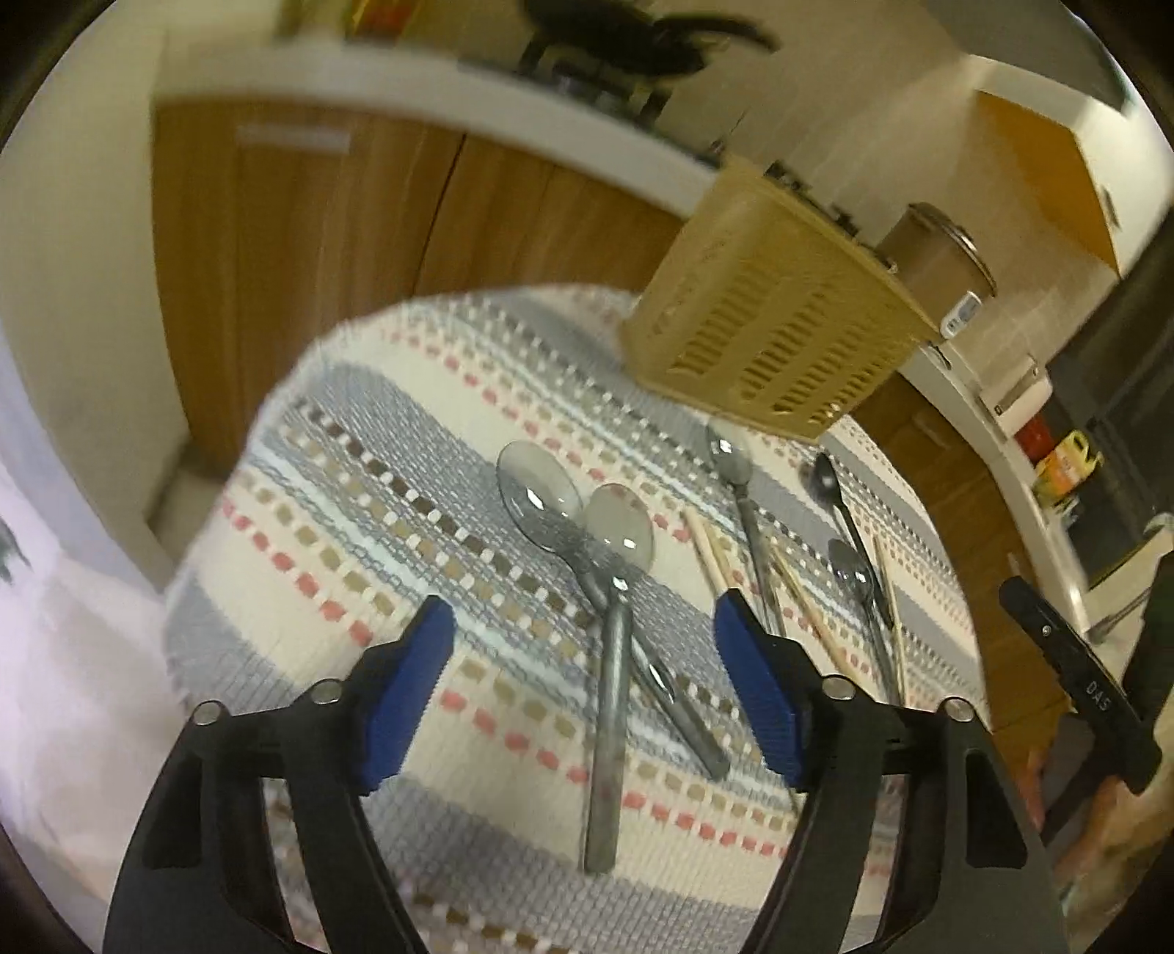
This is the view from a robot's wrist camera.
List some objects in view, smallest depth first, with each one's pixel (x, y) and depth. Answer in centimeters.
- metal spoon: [538, 494], 21.2 cm
- wooden chopstick: [838, 656], 23.9 cm
- wooden chopstick: [701, 535], 24.1 cm
- yellow plastic basket: [761, 312], 25.0 cm
- metal spoon: [732, 464], 29.2 cm
- metal spoon: [848, 566], 29.4 cm
- metal spoon: [826, 487], 31.7 cm

